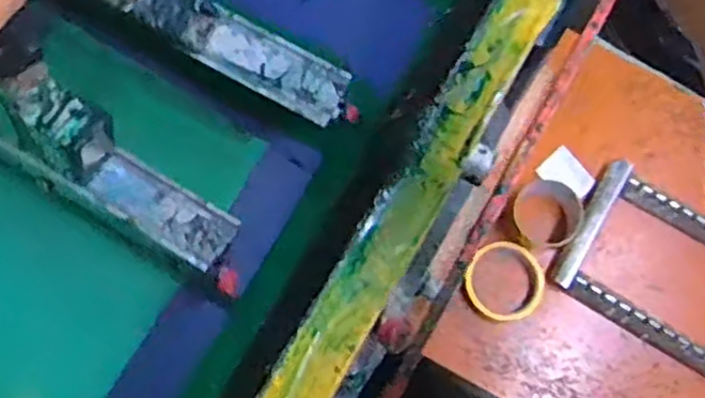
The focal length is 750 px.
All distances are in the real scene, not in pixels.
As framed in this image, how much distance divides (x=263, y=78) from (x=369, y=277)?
14.9cm

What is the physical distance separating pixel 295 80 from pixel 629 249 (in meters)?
0.59

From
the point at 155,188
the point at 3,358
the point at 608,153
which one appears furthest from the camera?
the point at 608,153

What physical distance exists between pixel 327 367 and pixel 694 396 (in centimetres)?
57.1

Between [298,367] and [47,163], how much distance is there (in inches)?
7.84

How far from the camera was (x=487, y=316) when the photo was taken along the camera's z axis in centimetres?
89.0

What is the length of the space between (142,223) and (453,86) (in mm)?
242

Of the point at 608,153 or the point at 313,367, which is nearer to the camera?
the point at 313,367

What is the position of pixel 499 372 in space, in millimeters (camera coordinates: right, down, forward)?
(173, 204, 881)

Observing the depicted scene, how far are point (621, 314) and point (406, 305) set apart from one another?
0.28 metres

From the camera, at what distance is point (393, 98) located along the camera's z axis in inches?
23.20

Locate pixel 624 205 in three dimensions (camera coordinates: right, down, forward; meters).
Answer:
(0.331, 0.008, 0.911)

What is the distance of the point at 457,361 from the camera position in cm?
87.9

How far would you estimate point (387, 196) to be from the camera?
516 millimetres

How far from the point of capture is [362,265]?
0.51 metres

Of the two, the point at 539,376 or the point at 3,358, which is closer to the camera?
the point at 3,358

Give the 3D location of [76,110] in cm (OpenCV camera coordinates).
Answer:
(-14.9, -4.8, 40.5)

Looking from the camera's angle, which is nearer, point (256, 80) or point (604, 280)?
point (256, 80)

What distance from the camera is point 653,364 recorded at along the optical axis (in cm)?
87.9

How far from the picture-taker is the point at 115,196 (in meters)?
0.43

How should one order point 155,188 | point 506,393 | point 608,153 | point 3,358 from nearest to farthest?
1. point 155,188
2. point 3,358
3. point 506,393
4. point 608,153

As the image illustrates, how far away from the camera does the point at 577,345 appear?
0.89m

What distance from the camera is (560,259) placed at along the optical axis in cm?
89.5
